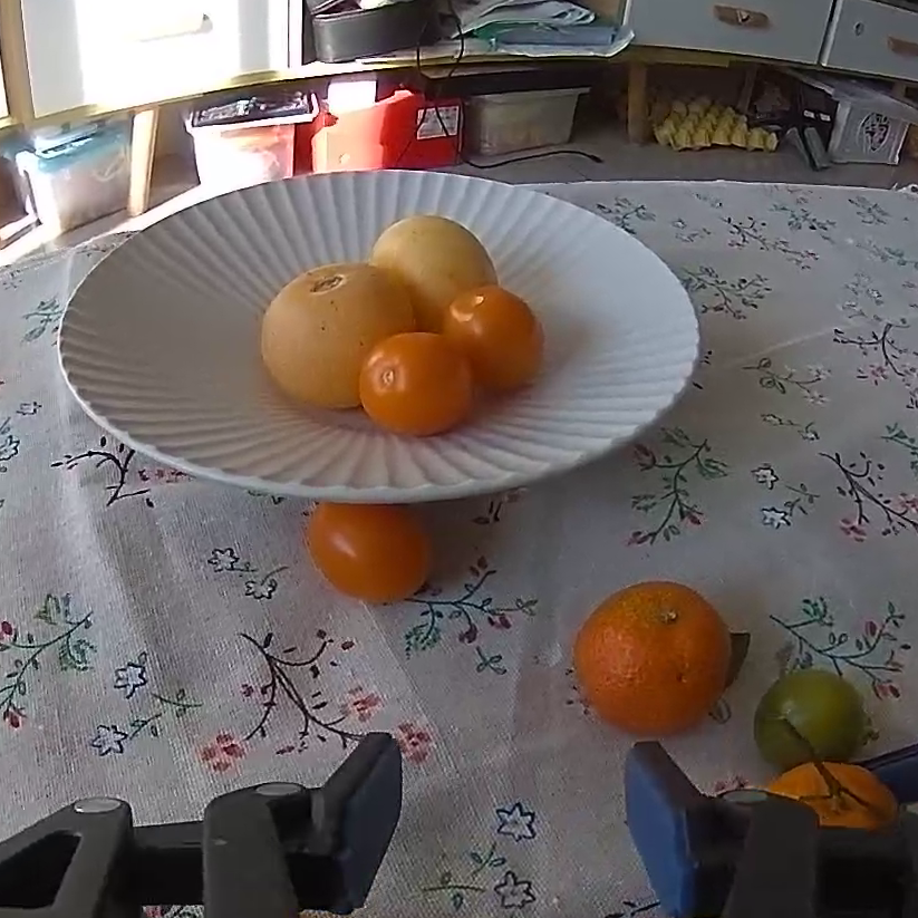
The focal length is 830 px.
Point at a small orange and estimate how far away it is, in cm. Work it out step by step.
Location: (412, 377)
Edge pixels: (359, 383), (472, 383)
Apparent span = 472 - 359 = 113 px
True span ≈ 3.3 cm
Distance = focal length * true span / apparent span = 830 * 3.3 / 113 = 24.2 cm
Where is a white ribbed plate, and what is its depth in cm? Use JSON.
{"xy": [163, 322], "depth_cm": 26.1}
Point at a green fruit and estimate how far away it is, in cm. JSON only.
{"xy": [814, 715], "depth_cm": 18.8}
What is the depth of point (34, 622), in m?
0.20
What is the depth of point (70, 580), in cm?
21.1
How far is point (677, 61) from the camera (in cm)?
122.1
